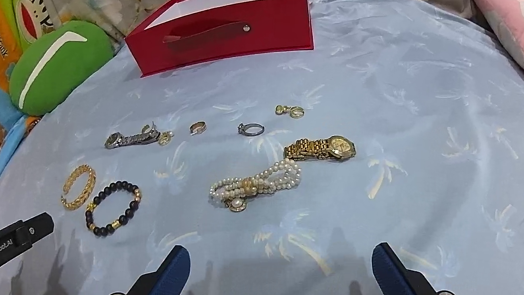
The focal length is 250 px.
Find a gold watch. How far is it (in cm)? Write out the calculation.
Location: (320, 148)
Edge pixels: (284, 148), (355, 148)
Size in pixels = 355 − 284 = 71 px
Physical size ≈ 5.9 cm
Distance from the camera = focal length × physical size ÷ size in pixels = 250 × 5.9 ÷ 71 = 20.8 cm
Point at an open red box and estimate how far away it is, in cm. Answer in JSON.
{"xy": [221, 30], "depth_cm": 31.4}
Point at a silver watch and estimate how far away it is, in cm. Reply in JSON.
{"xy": [131, 139], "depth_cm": 24.5}
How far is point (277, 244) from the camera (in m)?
0.154
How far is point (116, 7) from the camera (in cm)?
45.6
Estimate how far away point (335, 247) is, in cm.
14.9
